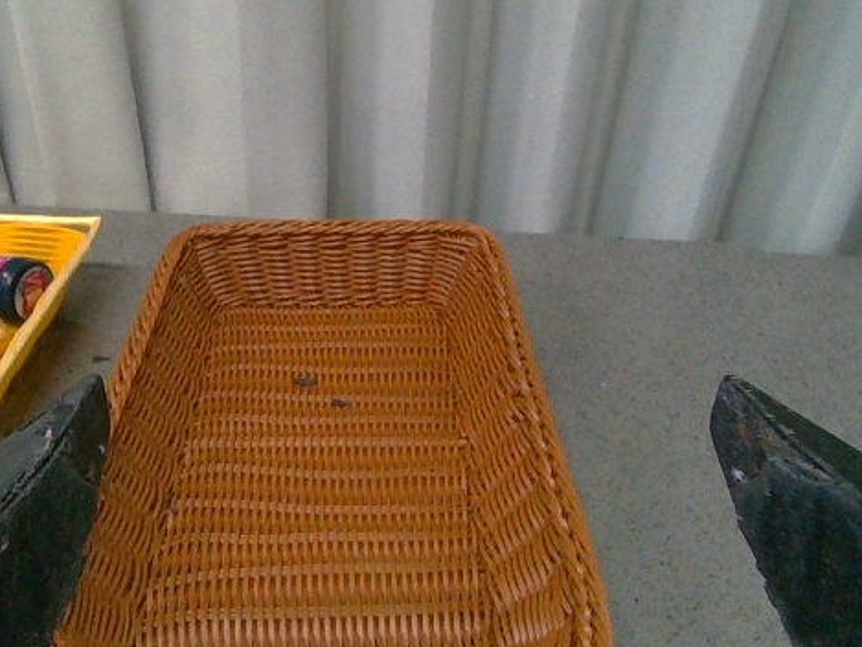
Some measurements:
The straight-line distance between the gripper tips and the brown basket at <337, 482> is 13.3 in.
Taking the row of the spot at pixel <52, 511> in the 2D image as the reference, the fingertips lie above it.
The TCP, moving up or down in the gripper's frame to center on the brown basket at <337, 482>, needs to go 10.3 in down.
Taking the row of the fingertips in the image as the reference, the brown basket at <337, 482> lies below it.
